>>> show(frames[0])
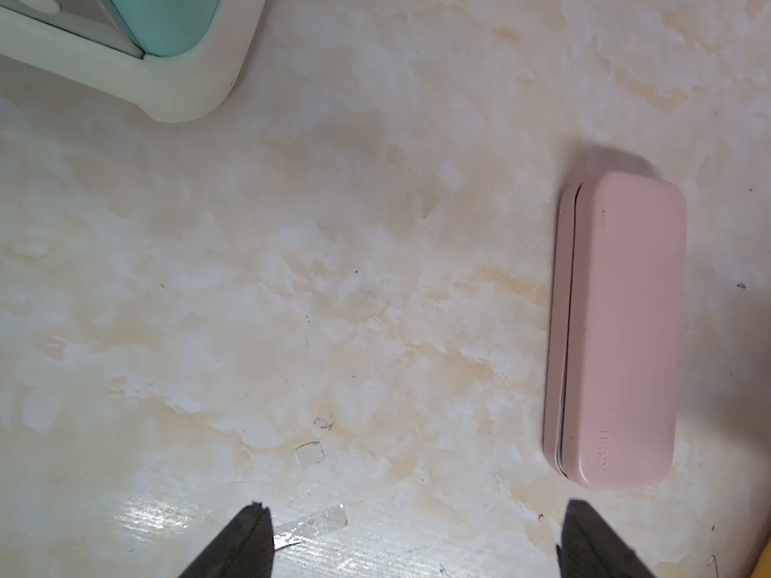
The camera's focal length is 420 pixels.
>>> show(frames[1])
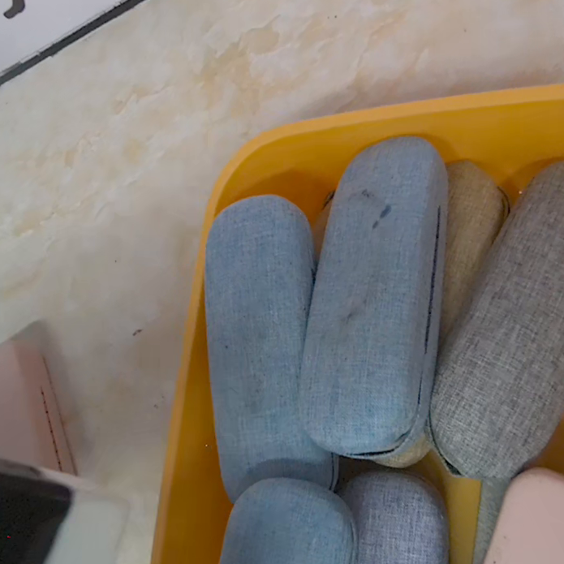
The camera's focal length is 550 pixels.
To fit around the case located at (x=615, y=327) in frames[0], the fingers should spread 7 cm.
